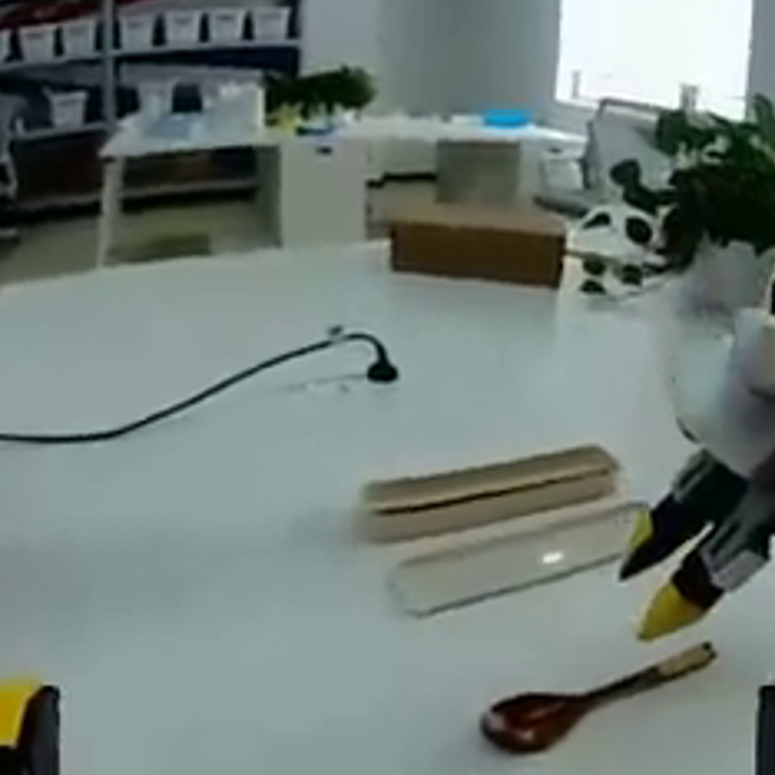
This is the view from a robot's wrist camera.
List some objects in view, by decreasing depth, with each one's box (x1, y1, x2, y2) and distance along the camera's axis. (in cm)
white storage bin: [248, 7, 291, 43], 535.9 cm
white storage bin: [60, 17, 99, 60], 490.2 cm
brown cardboard box: [391, 205, 566, 288], 115.8 cm
brown wooden spoon: [480, 643, 715, 755], 38.0 cm

